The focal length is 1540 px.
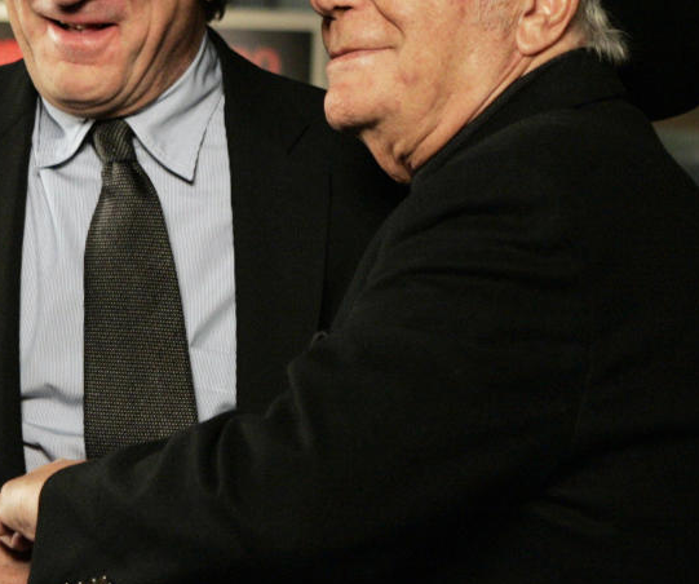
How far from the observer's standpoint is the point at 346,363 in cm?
125

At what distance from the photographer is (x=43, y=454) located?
177cm

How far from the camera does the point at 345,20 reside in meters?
1.53

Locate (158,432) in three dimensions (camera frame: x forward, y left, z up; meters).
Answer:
(1.74, 0.22, -0.16)

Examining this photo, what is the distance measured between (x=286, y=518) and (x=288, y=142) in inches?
31.1

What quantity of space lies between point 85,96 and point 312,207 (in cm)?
31

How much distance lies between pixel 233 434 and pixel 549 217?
32 centimetres

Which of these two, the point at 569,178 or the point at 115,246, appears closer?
the point at 569,178

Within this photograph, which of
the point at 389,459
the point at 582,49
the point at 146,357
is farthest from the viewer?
the point at 146,357

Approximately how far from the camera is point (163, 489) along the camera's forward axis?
4.27 feet

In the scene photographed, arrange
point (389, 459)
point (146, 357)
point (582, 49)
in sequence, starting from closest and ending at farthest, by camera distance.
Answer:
point (389, 459)
point (582, 49)
point (146, 357)

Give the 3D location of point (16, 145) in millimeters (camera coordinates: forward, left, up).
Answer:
(1875, 411, 181)

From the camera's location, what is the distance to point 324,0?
1.55 metres

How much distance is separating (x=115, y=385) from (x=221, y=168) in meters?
0.33

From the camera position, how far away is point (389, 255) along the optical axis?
1.33 metres

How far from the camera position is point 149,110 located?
195 centimetres

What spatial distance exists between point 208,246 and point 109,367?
21cm

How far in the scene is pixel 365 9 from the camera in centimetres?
151

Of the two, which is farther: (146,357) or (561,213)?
(146,357)

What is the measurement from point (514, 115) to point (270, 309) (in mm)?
490

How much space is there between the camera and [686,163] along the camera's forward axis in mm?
5491

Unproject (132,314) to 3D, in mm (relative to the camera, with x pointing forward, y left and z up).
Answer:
(1802, 255, -27)

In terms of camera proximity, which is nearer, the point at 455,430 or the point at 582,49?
the point at 455,430
